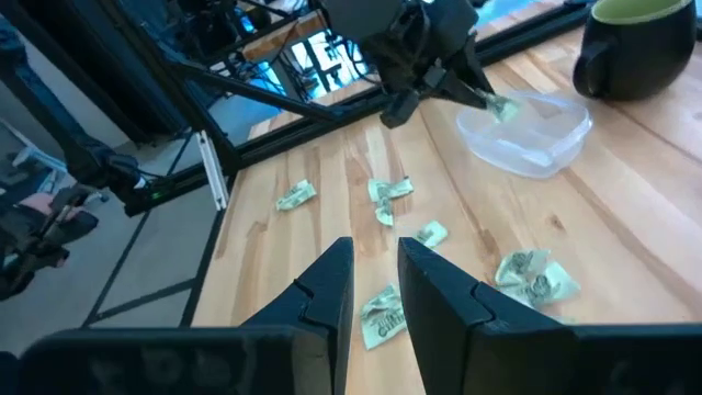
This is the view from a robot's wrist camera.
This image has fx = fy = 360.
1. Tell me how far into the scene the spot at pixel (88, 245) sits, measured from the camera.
2.875 meters
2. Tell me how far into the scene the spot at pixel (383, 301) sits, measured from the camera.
0.356 meters
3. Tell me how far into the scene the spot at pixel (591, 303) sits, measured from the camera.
0.286 meters
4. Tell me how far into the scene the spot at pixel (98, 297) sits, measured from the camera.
2.228 meters
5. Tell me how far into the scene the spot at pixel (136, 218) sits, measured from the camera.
2.860 meters
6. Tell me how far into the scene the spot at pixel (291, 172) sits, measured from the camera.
0.636 meters
